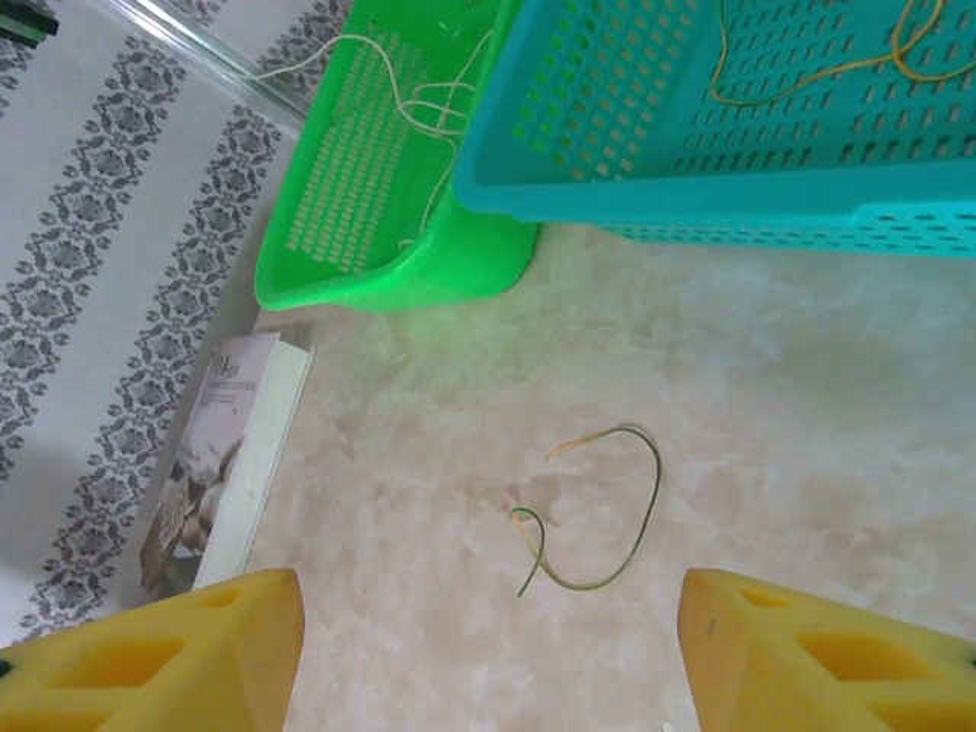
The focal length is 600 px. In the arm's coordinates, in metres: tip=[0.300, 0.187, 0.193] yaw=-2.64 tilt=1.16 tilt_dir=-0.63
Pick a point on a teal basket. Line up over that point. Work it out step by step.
Teal basket: at (601, 130)
Spot straight below the gripper: (859, 662)
Gap right in the picture ≈ -0.038 m
Gap up in the picture ≈ 0.265 m
Picture right, in the arm's axes = (cos(yaw), sin(yaw)) = (cos(-2.64), sin(-2.64)) = (-0.877, -0.481)
Picture up, in the arm's axes = (-sin(yaw), cos(yaw)) = (0.481, -0.877)
Move = gap right × picture right + gap up × picture up = -0.038 × (-0.877, -0.481) + 0.265 × (0.481, -0.877) = (0.161, -0.214) m
New position = tip + move = (0.300, 0.187) + (0.161, -0.214) = (0.461, -0.027) m
Length of the move = √(0.161² + (-0.214)²) = 0.268 m
Lined up to begin with (within 0.02 m)? 0.268 ≥ 0.02, so no
